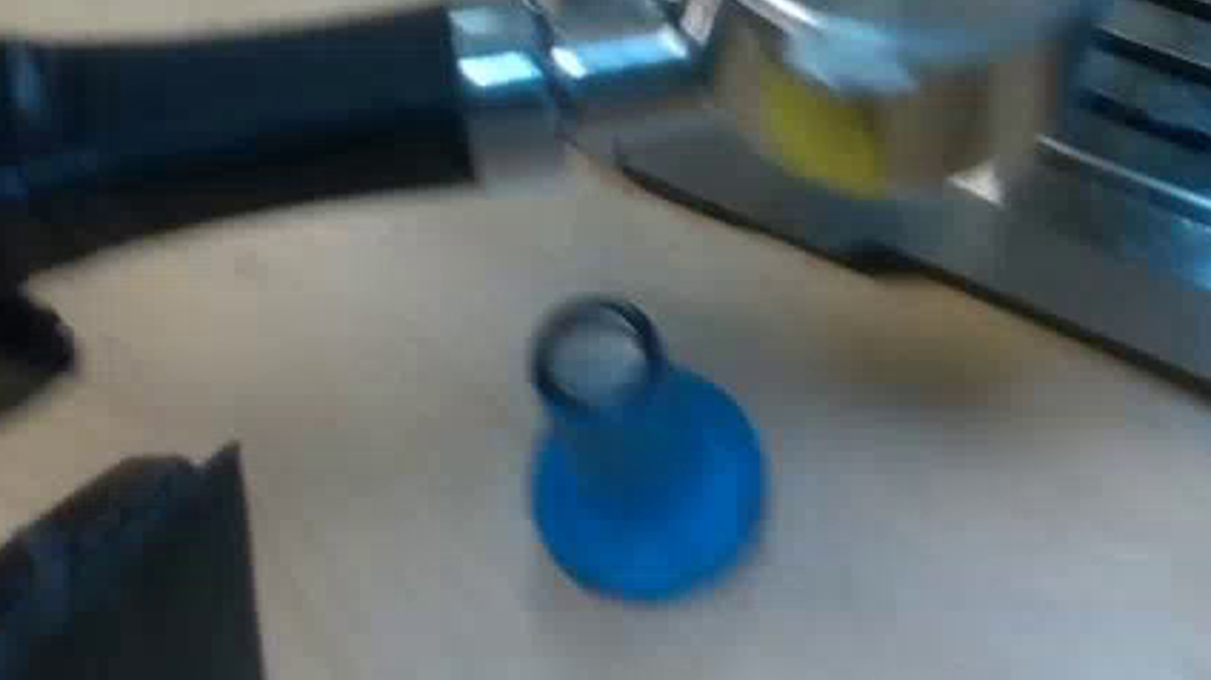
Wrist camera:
(1) How wide is the blue tamper, so I know how far to open the claw in inches?
Solution: 1.8 inches
(2) Depth estimate for the blue tamper, please. [inches]
Solution: 13.2 inches
